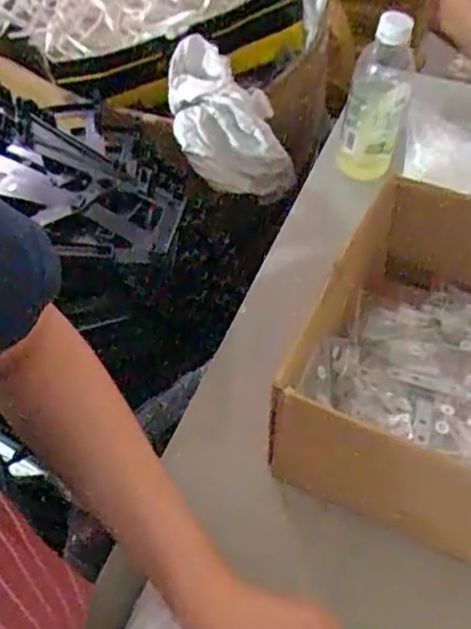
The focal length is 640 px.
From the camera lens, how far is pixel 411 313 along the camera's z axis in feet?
1.860

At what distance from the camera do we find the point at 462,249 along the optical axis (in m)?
0.579

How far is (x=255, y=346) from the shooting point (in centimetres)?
59.8

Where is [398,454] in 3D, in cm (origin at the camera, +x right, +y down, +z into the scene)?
(10.6, 9.1, 41.9)

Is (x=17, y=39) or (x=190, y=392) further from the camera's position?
(x=17, y=39)

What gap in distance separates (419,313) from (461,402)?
0.104 m

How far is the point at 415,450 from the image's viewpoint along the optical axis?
0.408 metres

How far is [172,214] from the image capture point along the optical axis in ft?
2.052

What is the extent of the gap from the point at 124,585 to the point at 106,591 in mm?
14

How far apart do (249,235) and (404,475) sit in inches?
15.23

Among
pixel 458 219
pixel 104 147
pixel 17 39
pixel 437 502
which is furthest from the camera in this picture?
pixel 17 39

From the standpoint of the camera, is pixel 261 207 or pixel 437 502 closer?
pixel 437 502

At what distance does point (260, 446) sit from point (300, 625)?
18.7 cm

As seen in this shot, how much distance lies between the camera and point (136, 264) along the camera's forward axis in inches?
23.15

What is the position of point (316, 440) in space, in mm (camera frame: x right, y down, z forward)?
(57, 89, 452)

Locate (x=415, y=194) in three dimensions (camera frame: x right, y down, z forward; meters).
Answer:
(0.154, -0.103, 0.561)

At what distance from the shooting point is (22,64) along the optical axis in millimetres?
862

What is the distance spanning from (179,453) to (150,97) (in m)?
0.479

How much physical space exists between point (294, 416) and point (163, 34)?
0.593 metres

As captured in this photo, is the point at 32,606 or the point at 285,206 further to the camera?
the point at 285,206

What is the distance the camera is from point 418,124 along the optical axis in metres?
0.762

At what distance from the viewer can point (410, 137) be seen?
729 millimetres

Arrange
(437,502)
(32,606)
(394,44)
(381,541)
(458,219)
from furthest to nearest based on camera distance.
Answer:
(394,44) → (458,219) → (381,541) → (437,502) → (32,606)
